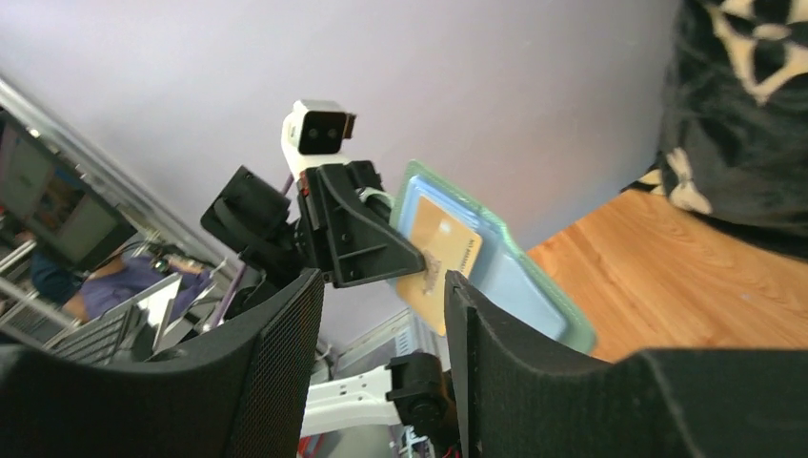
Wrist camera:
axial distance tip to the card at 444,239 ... 7.8 cm.
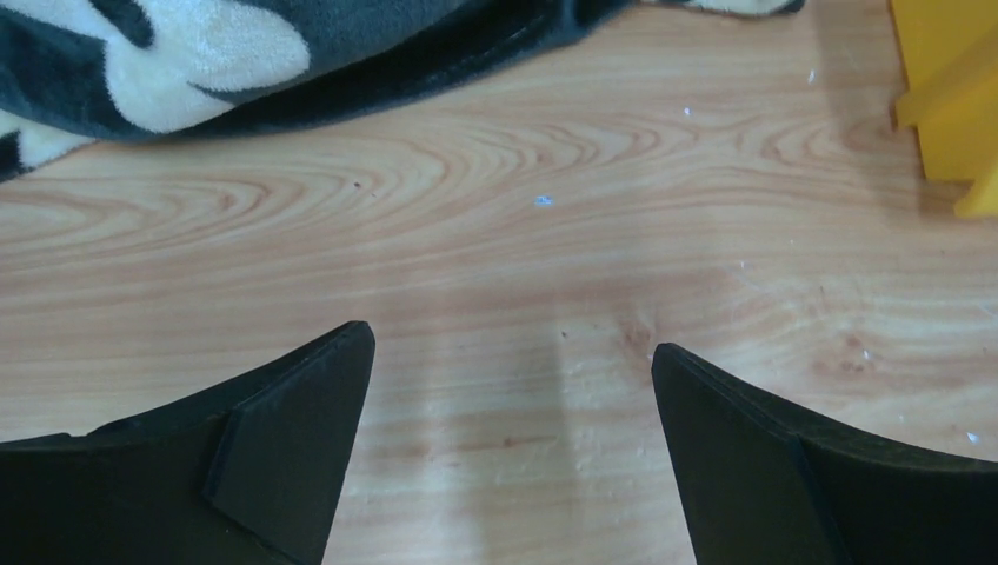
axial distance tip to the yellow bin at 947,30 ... 14.0 cm.
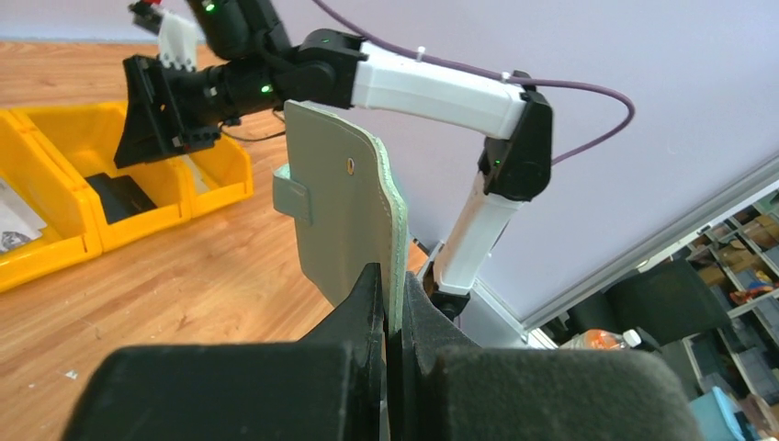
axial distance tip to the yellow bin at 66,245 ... 15.9 cm.
